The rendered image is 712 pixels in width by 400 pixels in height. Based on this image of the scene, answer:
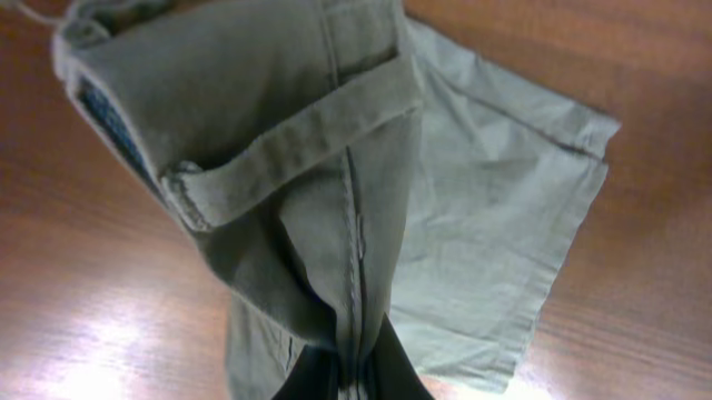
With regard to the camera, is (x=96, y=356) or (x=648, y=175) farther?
(x=96, y=356)

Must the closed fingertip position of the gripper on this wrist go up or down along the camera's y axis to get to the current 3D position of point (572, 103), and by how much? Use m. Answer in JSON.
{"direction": "up", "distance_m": 0.126}

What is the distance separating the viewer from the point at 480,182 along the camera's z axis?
351 mm

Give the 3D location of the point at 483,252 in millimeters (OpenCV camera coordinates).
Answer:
(125, 52, 359)

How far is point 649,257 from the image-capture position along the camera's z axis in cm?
35.3

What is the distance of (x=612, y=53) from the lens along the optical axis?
333mm

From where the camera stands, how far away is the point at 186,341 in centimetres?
38.1

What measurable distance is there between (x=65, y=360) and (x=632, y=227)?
60.6cm

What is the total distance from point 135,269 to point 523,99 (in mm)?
426

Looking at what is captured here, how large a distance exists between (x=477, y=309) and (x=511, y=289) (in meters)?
0.039

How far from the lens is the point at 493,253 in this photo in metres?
0.359

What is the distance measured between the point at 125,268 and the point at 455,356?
1.169 ft

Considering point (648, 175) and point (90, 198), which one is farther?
point (90, 198)

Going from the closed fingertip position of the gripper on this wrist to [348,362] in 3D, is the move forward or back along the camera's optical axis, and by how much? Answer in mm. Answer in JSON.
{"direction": "back", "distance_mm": 29}

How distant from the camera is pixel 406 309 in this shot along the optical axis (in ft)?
1.210

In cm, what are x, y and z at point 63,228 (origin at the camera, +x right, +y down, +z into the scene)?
(-30.8, 2.9, 37.4)

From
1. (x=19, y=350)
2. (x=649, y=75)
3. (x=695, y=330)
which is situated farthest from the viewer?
(x=19, y=350)

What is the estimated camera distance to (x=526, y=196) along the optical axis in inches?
13.81

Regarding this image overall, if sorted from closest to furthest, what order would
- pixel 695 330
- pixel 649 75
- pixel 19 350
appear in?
pixel 649 75
pixel 695 330
pixel 19 350

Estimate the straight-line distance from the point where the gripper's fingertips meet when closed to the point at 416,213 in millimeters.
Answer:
269

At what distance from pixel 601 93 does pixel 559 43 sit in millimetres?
62

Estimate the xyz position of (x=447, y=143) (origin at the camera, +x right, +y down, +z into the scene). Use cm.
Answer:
(8.6, -5.5, 34.8)

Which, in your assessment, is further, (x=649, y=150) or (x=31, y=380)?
(x=31, y=380)

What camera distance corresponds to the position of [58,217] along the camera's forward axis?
1.223 feet

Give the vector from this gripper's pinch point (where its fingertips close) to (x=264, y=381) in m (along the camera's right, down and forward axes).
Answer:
(-0.098, 0.158, 0.285)

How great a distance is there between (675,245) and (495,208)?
0.181 metres

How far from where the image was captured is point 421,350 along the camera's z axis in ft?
1.223
